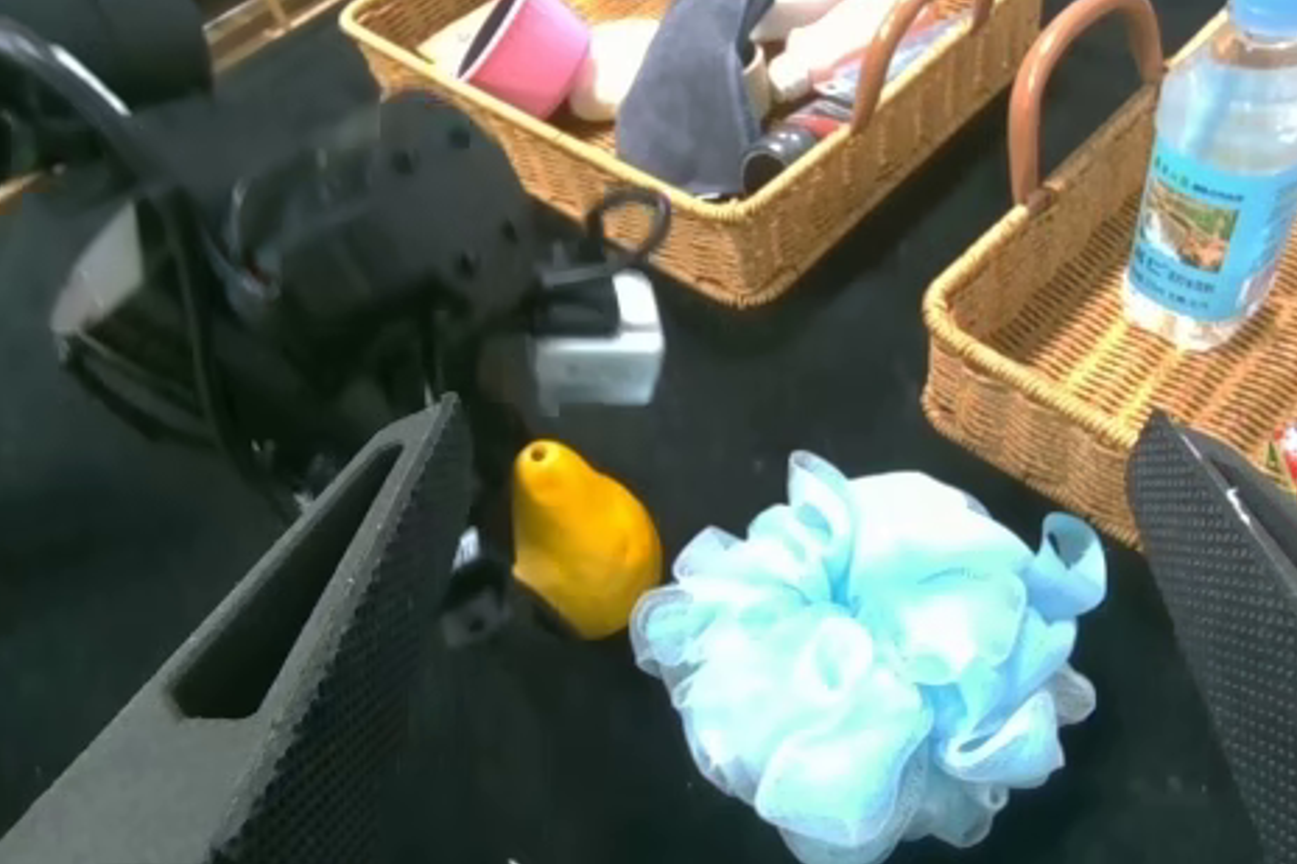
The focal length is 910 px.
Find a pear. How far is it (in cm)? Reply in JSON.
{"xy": [577, 538], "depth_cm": 36.7}
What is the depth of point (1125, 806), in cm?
32.9
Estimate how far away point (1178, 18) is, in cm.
58.3
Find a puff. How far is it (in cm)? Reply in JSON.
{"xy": [879, 655], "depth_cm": 28.3}
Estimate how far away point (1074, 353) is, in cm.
44.6
